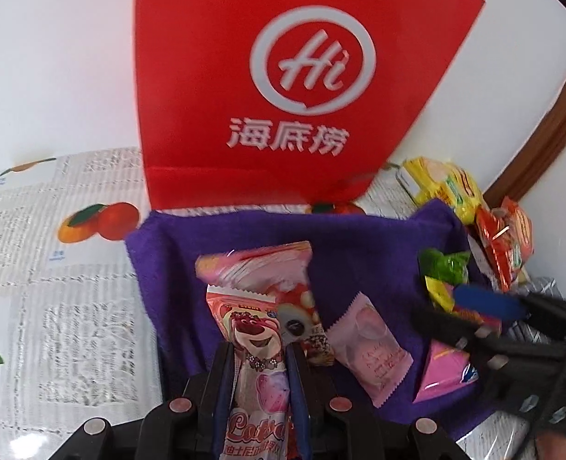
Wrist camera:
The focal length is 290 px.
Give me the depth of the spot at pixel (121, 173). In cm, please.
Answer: It's 26.8 centimetres away.
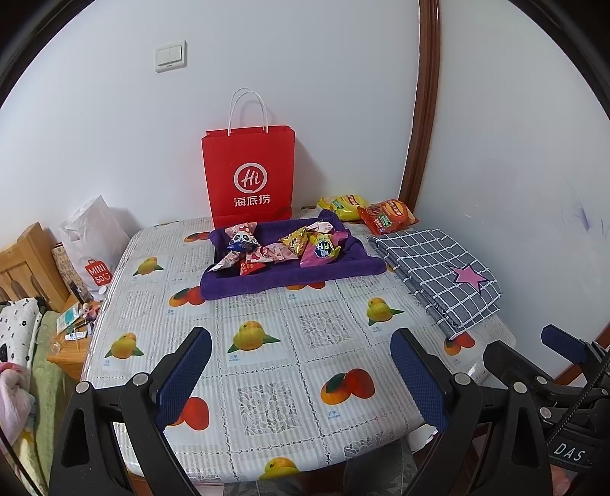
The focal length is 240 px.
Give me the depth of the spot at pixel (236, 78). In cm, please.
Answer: It's 46.2 centimetres away.
